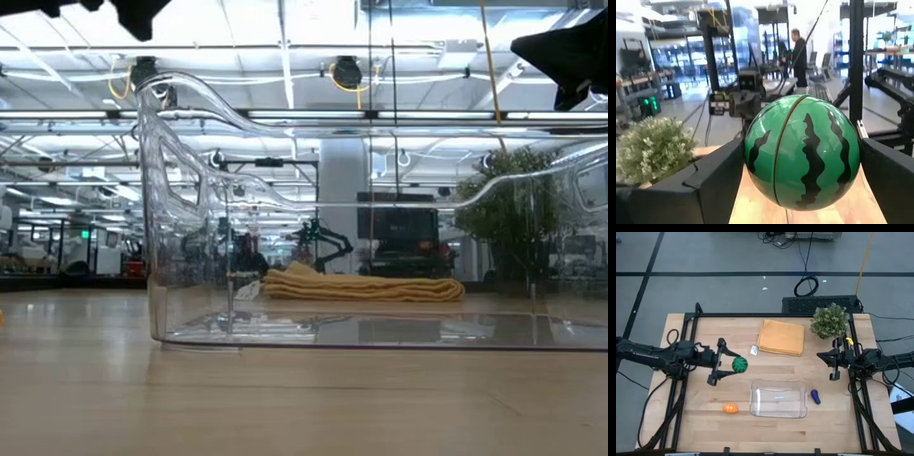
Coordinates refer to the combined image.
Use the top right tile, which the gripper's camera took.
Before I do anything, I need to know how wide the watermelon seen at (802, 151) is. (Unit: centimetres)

5.6 cm

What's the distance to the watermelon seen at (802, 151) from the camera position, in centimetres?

8.6 cm

